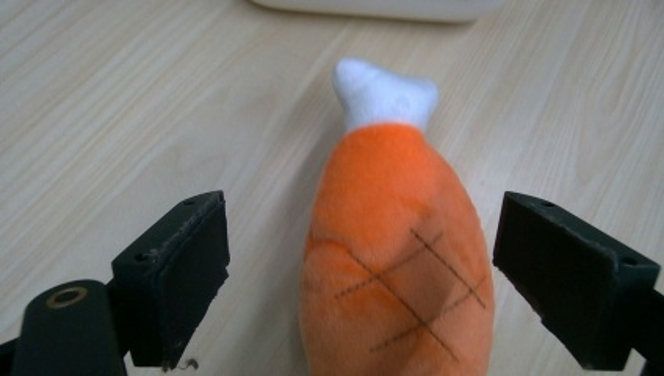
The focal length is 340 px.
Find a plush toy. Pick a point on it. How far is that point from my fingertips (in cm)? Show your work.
Where the fingertips would meet: at (361, 210), depth ≈ 11.4 cm
Plush toy: at (396, 306), depth ≈ 11.0 cm
Forward = object depth - fingertip depth = 11.0 - 11.4 = -0.4 cm
Right of the fingertips ≈ 1.1 cm
Down from the fingertips ≈ 3.1 cm
Straight-line distance = sqrt(forward^2 + right^2 + down^2) = sqrt((-0.4)^2 + 1.1^2 + 3.1^2) = 3.3 cm
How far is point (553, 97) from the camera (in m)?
0.20
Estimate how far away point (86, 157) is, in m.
0.16
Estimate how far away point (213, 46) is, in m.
0.19
